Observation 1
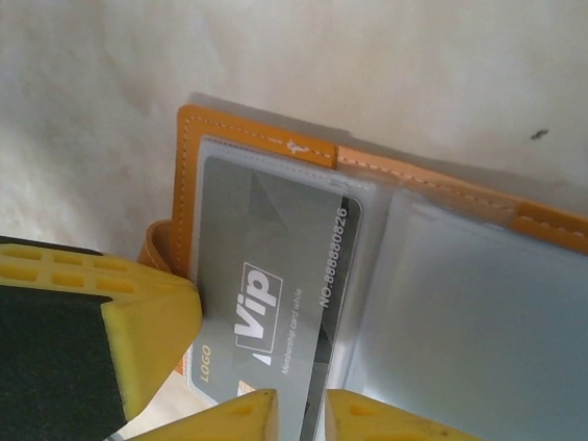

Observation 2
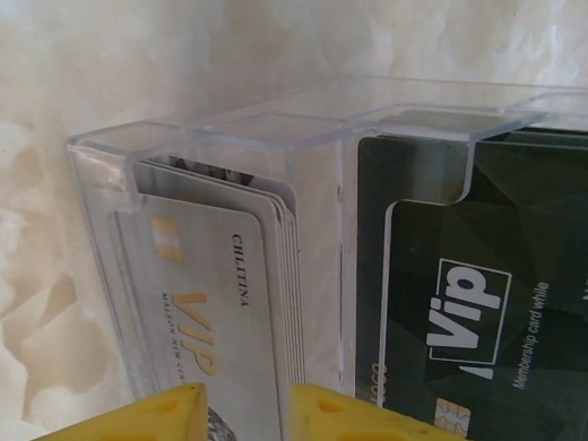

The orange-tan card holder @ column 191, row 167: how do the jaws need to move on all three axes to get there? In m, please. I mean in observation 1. Left by 0.035m, up by 0.040m and forward by 0.062m
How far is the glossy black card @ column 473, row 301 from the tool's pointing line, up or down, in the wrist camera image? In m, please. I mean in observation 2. Up by 0.016m
